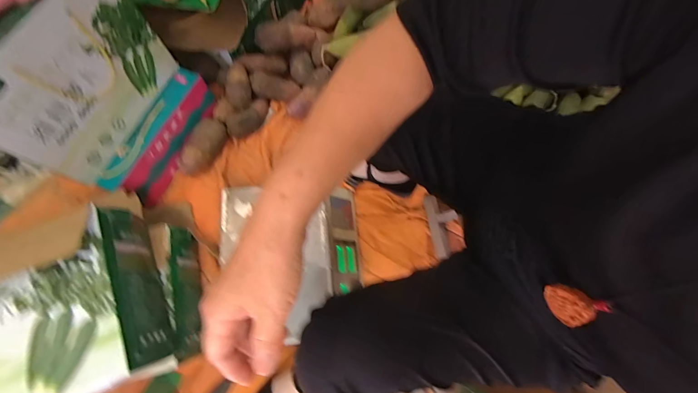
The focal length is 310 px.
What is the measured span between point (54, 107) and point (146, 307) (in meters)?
0.388

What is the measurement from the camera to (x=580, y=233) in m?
0.238

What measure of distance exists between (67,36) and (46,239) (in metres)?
0.345

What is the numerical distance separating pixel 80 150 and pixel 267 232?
2.125ft

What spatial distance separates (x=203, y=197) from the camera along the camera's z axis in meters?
0.799

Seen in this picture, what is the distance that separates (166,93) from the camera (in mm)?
733

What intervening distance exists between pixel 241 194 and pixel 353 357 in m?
0.505

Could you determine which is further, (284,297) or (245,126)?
(245,126)

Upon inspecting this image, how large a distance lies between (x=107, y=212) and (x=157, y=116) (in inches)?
11.86

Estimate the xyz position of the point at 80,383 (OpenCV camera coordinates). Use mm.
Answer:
(-369, 257, 419)

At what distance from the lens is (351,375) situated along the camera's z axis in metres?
0.291

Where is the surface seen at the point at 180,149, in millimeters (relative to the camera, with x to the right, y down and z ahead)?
(-434, -121, 789)

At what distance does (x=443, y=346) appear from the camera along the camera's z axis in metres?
0.319

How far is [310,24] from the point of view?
37.09 inches

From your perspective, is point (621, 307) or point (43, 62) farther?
point (43, 62)

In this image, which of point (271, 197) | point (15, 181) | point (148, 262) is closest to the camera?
point (271, 197)

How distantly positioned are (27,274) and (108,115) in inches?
13.30

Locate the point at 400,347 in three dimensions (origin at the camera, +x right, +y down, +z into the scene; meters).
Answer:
(0.053, 0.156, 0.316)

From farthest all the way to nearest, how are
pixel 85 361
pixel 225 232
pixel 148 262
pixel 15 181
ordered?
1. pixel 15 181
2. pixel 225 232
3. pixel 148 262
4. pixel 85 361

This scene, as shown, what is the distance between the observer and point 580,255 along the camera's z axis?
0.802 ft

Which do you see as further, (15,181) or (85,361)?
(15,181)

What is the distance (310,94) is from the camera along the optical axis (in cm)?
82.7

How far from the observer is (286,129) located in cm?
86.6
